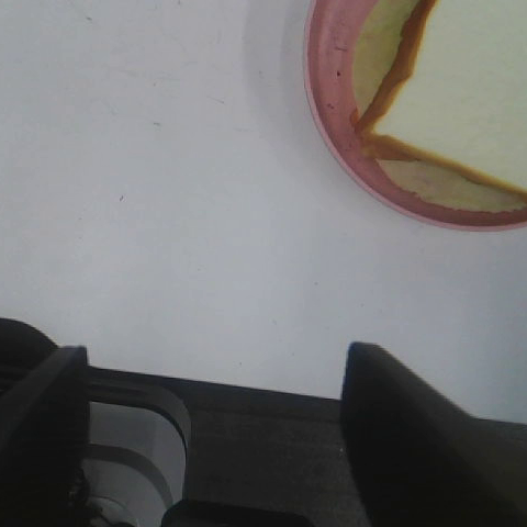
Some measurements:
Relative move from jaws to the pink round plate @ (336, 21)?
A) left by 3 inches, then down by 3 inches, then forward by 11 inches
B) right by 3 inches, then down by 3 inches, then forward by 11 inches
C) left by 3 inches, then up by 3 inches, then forward by 11 inches
D) right by 3 inches, then up by 3 inches, then forward by 11 inches
D)
